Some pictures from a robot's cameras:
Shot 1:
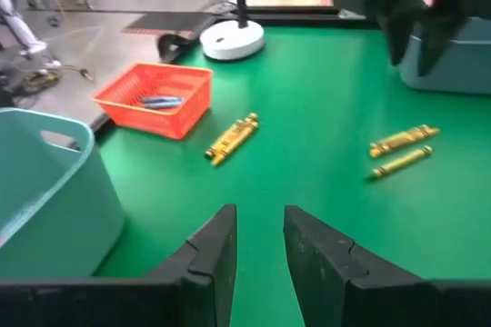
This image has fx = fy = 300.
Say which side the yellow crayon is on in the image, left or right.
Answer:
Right
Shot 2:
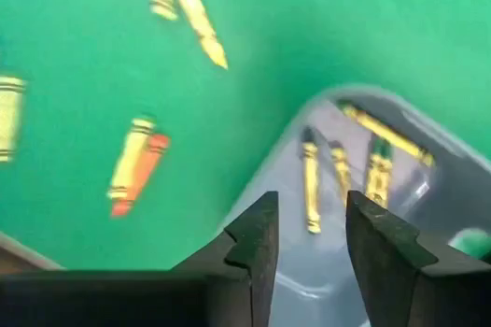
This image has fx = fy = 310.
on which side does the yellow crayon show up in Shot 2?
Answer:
Left
